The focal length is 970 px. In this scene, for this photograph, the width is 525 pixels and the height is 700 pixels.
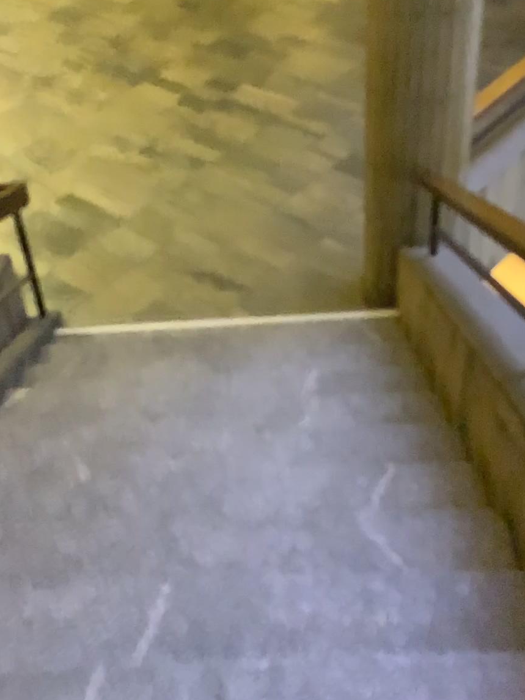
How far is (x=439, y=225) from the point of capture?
4.52 m

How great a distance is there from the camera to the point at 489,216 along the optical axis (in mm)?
3154

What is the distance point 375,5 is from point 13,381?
7.88 feet

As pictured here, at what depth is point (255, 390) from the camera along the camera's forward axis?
167 inches

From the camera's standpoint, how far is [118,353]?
193 inches

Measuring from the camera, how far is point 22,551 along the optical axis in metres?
2.96

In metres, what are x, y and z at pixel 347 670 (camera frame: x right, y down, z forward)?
(0.20, 0.74, 2.32)

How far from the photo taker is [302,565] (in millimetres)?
2801

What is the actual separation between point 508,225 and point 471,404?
64 centimetres

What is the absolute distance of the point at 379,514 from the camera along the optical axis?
3.05 metres

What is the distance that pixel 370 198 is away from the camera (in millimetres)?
4872

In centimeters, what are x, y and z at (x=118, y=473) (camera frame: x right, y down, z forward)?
(-52, 44, 348)

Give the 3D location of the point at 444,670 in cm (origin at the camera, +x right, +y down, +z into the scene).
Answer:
(41, 72, 228)

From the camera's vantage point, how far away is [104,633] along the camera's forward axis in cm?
252
